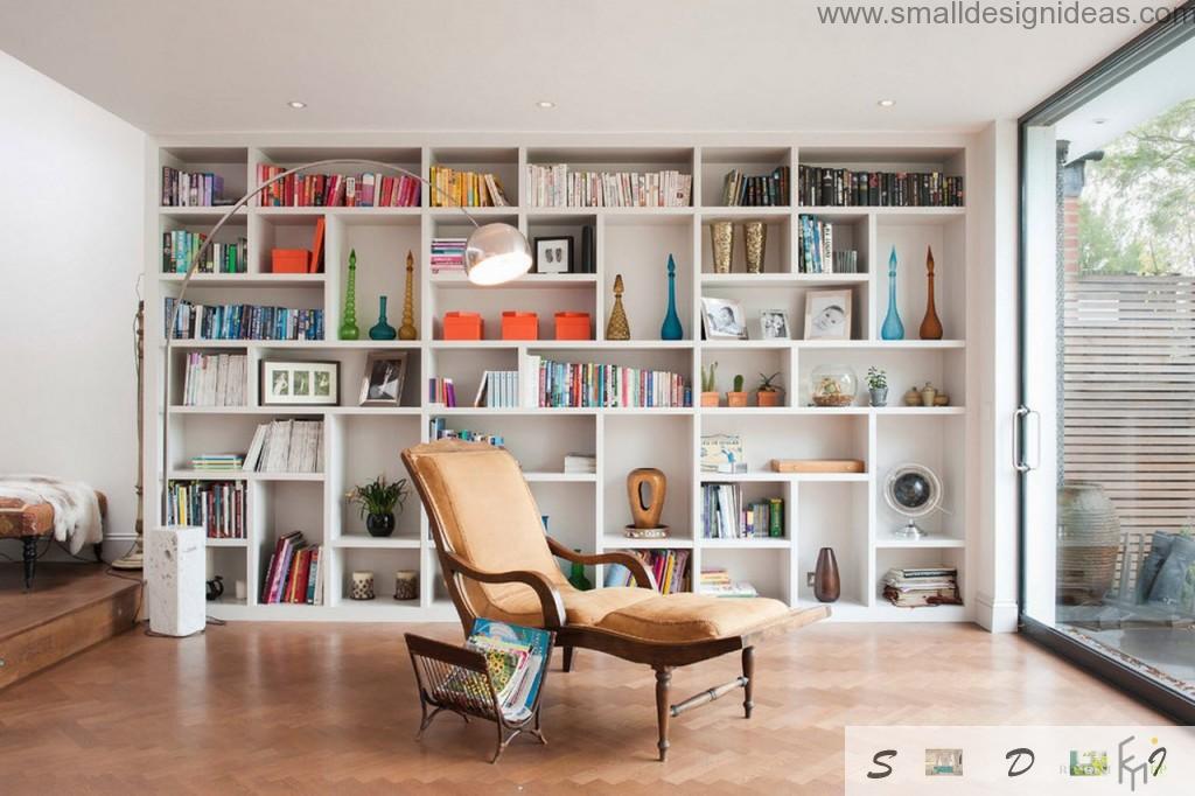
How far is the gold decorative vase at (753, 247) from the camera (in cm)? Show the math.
Edges: (755, 220), (755, 273)
Physical size ≈ 29.5 cm
Size in the image = 273 − 220 = 53 px
Focal length ≈ 920 px
Distance = focal length × physical size / size in the image = 920 × 29.5 / 53 = 512.1 cm
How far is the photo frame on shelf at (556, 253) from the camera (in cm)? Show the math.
Edges: (534, 255), (573, 255)
Physical size ≈ 21.8 cm
Size in the image = 573 − 534 = 39 px
Distance = focal length × physical size / size in the image = 920 × 21.8 / 39 = 514.3 cm
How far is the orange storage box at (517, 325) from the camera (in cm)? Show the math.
Edges: (501, 325), (539, 325)
Physical size ≈ 20.9 cm
Size in the image = 539 − 501 = 38 px
Distance = focal length × physical size / size in the image = 920 × 20.9 / 38 = 506.0 cm
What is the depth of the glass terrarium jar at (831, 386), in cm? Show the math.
Edges: (810, 386), (857, 386)
Physical size ≈ 25.9 cm
Size in the image = 857 − 810 = 47 px
Distance = focal length × physical size / size in the image = 920 × 25.9 / 47 = 507.0 cm
